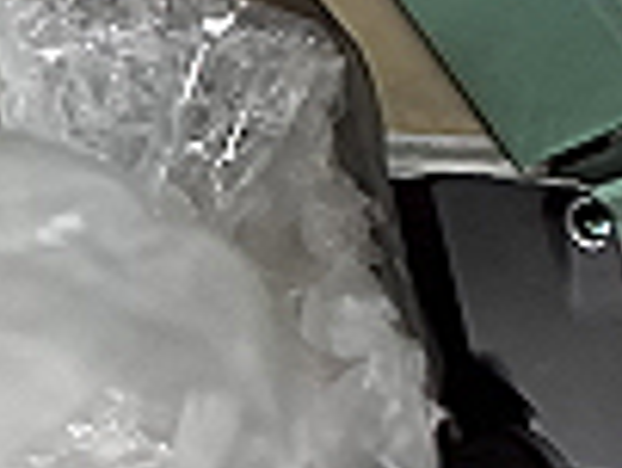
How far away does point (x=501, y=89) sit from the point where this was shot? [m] Roughly 1.01 meters.
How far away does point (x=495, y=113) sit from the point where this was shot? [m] Roughly 1.04 meters.
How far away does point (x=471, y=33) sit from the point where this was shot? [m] Roughly 1.00 meters.
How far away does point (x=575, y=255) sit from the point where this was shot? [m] Roughly 0.63 meters.
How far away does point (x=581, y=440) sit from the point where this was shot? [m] Roughly 0.56 meters.
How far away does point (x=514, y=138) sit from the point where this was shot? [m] Roughly 1.05 meters.
